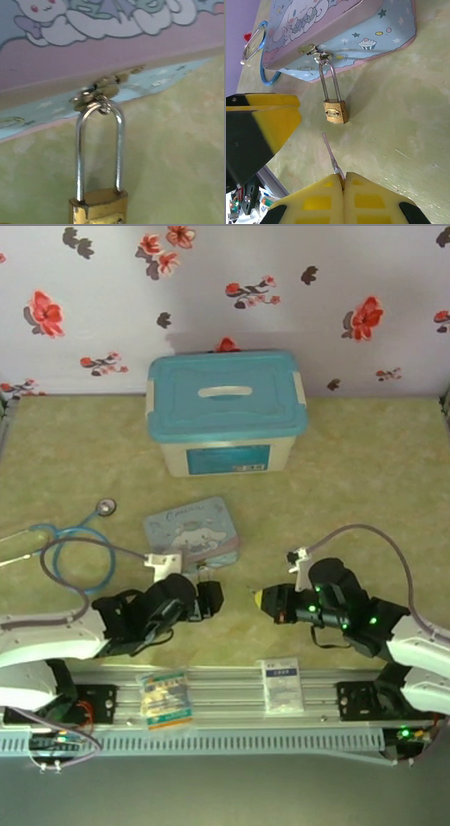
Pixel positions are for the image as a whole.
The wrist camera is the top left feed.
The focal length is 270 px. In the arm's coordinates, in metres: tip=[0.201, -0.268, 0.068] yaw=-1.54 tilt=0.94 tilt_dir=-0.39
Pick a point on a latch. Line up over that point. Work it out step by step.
Latch: pixel (99, 94)
Going straight down, the gripper lands at: (86, 221)
Gap right in the picture ~ -0.009 m (as if seen from straight overhead; perspective puts the point's pixel right of the landing spot)
Gap up in the picture ~ 0.049 m
Picture right, in the arm's axes = (cos(yaw), sin(yaw)) = (cos(-1.54), sin(-1.54)) = (0.031, -1.000)
Picture up, in the arm's axes = (-sin(yaw), cos(yaw)) = (1.000, 0.031)
Move = gap right * picture right + gap up * picture up = -0.009 * (0.031, -1.000) + 0.049 * (1.000, 0.031) = (0.049, 0.011) m
Goal = tip + move = (0.201, -0.268) + (0.049, 0.011) = (0.250, -0.257) m
Distance to move = sqrt(0.049**2 + 0.011**2) = 0.050 m
Lined up before the move (within 0.02 m)? 0.050 >= 0.02, so no
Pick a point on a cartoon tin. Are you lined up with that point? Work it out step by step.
Cartoon tin: pixel (3, 43)
Going straight down, the gripper lands at: (86, 221)
Gap right in the picture ~ -0.048 m
Gap up in the picture ~ 0.042 m
Picture right, in the arm's axes = (cos(yaw), sin(yaw)) = (cos(-1.54), sin(-1.54)) = (0.031, -1.000)
Picture up, in the arm's axes = (-sin(yaw), cos(yaw)) = (1.000, 0.031)
Move = gap right * picture right + gap up * picture up = -0.048 * (0.031, -1.000) + 0.042 * (1.000, 0.031) = (0.041, 0.049) m
Goal = tip + move = (0.201, -0.268) + (0.041, 0.049) = (0.242, -0.219) m
Distance to move = sqrt(0.041**2 + 0.049**2) = 0.064 m
Lined up (within 0.02 m)? 0.064 >= 0.02, so no
